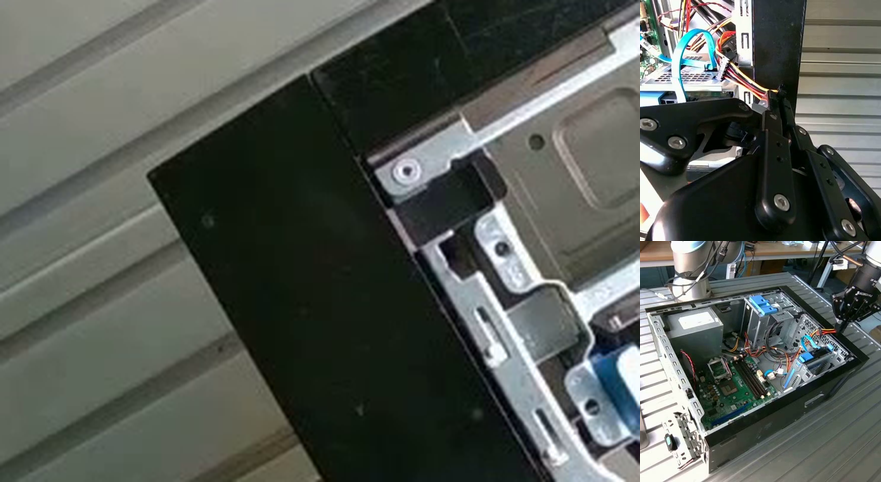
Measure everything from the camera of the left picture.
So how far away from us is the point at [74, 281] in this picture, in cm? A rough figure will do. 37 cm
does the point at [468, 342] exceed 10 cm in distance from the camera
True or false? True
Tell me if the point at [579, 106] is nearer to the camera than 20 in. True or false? True
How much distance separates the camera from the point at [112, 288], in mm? 366 mm
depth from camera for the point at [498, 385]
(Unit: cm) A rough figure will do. 17 cm
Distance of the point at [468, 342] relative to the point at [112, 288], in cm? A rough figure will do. 22 cm
